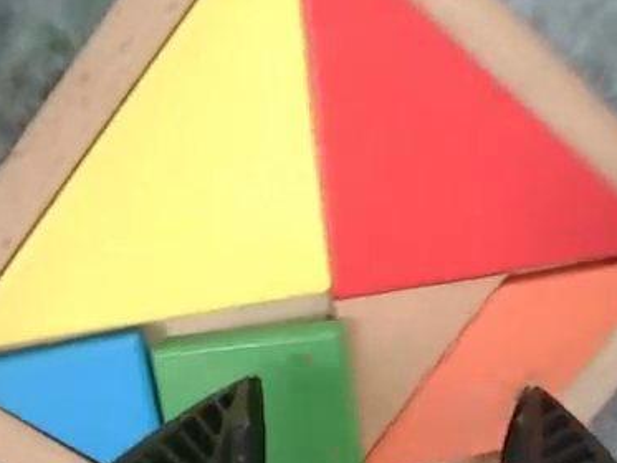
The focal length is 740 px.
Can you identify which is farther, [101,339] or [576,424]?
[101,339]

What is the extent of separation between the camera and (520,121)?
14.1 cm

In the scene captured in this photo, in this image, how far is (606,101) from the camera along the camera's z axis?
15.3 cm

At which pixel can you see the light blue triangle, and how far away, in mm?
(66,389), 139 mm

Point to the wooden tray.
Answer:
(85, 123)

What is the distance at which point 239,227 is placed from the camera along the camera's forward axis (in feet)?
0.454

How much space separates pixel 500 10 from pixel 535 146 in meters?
0.025

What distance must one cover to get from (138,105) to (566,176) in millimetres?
81

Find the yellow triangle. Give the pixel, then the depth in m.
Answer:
(182, 207), 0.137 m

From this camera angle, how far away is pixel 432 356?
146 mm

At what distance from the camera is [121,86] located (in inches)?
5.21

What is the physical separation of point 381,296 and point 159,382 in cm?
4.5

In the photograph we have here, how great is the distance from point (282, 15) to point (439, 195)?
0.141ft

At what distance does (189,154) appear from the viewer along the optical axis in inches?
5.33

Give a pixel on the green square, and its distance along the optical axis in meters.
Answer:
(282, 405), 0.140 meters

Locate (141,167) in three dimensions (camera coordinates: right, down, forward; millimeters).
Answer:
(-30, -11, 135)

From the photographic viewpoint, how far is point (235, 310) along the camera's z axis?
0.143 meters

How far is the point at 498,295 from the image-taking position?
0.477 feet

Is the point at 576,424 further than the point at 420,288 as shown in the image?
No

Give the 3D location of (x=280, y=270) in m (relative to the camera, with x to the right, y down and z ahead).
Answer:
(-0.005, 0.007, 0.141)
